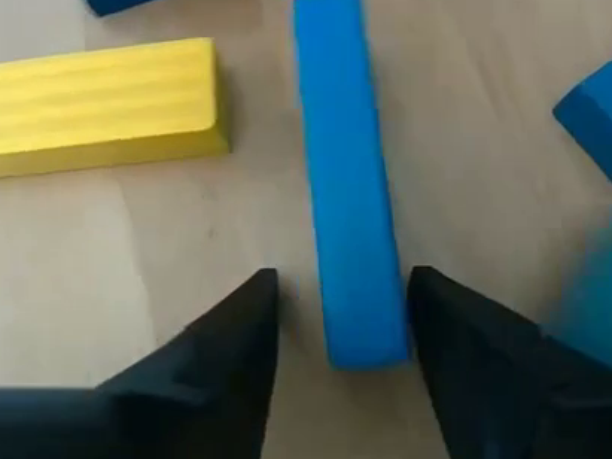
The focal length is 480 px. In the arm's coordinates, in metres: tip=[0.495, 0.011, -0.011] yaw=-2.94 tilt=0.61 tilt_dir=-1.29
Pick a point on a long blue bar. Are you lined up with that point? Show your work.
Long blue bar: at (347, 181)
Spot straight below the gripper: (347, 298)
Error right in the image ≈ 0.000 m
Error up in the image ≈ 0.018 m
Image right, in the arm's axes = (cos(yaw), sin(yaw)) = (cos(-2.94), sin(-2.94)) = (-0.980, -0.200)
Image up, in the arm's axes = (-sin(yaw), cos(yaw)) = (0.200, -0.980)
Move = error right × image right + error up × image up = 0.000 × (-0.980, -0.200) + 0.018 × (0.200, -0.980) = (0.004, -0.018) m
New position = tip + move = (0.495, 0.011) + (0.004, -0.018) = (0.499, -0.007) m
Distance to move = √(0.004² + (-0.018)²) = 0.018 m
Lined up (within 0.02 m)? 0.018 < 0.02, so yes
